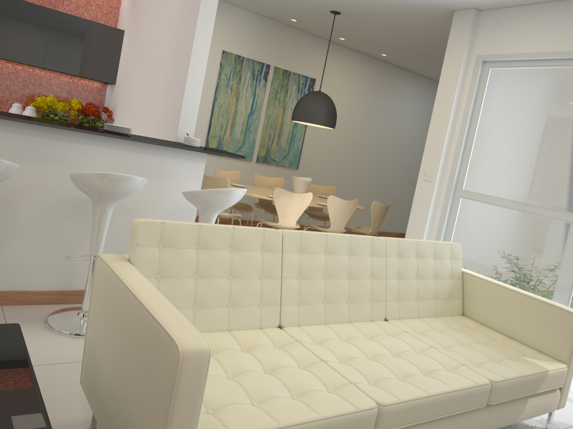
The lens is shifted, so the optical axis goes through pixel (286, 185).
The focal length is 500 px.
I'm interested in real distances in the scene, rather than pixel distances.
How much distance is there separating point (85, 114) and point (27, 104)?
25.2 inches

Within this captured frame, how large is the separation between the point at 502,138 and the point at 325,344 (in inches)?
137

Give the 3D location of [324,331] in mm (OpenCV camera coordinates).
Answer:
(198, 766, 2591)

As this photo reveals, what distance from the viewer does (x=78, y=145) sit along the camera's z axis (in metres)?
3.29

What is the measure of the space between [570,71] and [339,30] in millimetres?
3561

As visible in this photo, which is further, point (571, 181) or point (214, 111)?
point (214, 111)

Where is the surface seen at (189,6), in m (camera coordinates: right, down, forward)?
(-0.87, -1.59, 4.42)

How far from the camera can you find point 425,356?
256 cm

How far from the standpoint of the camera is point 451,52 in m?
5.44

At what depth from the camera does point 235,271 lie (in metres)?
2.41

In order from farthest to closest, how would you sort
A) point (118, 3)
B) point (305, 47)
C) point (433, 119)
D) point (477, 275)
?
point (305, 47) > point (118, 3) > point (433, 119) > point (477, 275)

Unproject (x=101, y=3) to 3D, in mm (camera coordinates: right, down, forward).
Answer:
(-2272, -2236, 6087)

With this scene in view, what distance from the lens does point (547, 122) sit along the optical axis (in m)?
4.65

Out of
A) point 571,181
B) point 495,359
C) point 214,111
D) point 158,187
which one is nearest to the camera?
point 495,359

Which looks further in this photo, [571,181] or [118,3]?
[118,3]

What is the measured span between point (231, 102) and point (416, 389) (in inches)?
226

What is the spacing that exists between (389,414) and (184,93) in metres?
3.16

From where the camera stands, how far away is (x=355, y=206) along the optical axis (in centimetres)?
610

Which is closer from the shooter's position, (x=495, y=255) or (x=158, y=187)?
(x=158, y=187)

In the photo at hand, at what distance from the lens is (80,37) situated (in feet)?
18.7

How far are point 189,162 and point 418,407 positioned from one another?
7.84 feet

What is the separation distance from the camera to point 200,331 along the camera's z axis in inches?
89.1

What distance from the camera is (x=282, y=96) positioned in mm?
7781
